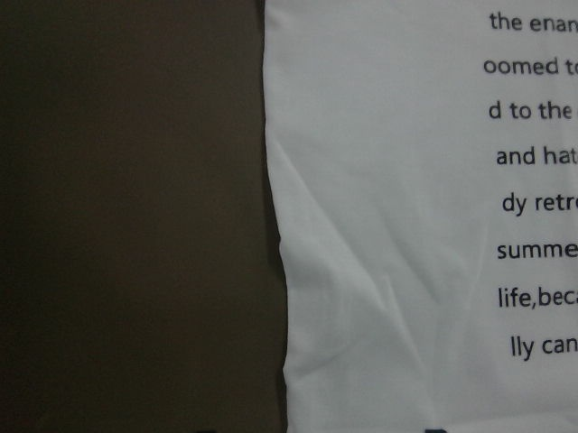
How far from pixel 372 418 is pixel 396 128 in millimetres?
130

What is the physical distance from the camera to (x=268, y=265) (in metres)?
0.18

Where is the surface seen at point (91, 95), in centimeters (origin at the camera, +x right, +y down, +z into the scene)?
(-8.4, -5.3, 17.8)

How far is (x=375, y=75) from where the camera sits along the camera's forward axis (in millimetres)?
194

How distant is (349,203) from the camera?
0.19 m

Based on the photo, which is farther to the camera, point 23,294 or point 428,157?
point 428,157

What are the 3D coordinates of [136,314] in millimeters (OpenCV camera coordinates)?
(-64, 40, 176)

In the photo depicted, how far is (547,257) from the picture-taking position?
0.653 ft

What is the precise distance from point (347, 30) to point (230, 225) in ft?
0.34

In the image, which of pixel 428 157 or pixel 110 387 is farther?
pixel 428 157

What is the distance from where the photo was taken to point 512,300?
0.642 feet

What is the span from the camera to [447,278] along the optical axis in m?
0.19

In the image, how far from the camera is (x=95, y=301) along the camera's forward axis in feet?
0.57

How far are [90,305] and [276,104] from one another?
11.7 centimetres

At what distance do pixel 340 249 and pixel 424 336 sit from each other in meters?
0.06

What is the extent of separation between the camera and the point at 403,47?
0.20 meters

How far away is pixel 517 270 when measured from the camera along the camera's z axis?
0.646ft

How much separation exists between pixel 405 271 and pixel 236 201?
0.271ft

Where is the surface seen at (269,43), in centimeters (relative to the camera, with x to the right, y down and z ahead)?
(-0.9, -7.9, 18.8)

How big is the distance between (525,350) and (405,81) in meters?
0.14
